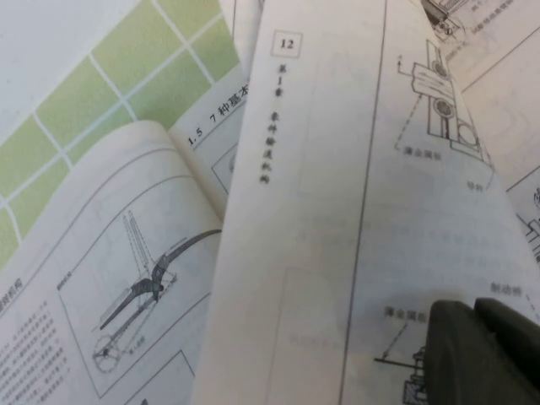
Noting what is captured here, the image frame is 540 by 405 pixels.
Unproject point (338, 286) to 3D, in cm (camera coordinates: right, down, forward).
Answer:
(2.2, 2.3, 15.4)

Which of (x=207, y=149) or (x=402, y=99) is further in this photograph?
(x=207, y=149)

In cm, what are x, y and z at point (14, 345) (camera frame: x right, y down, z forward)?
(-12.7, 6.9, 25.9)

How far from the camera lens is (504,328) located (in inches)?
3.75

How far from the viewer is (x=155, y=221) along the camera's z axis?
0.215 metres

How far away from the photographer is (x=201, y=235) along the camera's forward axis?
0.204 meters

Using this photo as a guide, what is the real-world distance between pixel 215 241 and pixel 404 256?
0.079 metres

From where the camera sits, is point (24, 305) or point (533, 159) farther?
point (24, 305)

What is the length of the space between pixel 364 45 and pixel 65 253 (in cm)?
16.7

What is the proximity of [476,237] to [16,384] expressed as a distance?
0.222 m

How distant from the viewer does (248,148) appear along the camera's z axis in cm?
17.3

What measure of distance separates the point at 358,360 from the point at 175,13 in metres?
0.220

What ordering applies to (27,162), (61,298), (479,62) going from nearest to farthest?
(479,62), (61,298), (27,162)

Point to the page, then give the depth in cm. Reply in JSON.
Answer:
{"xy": [337, 212], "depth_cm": 16.3}

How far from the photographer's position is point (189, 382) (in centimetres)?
19.8

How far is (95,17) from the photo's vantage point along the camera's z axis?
28.8cm

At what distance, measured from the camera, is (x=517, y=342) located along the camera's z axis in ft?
0.296

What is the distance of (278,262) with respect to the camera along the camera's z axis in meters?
0.158
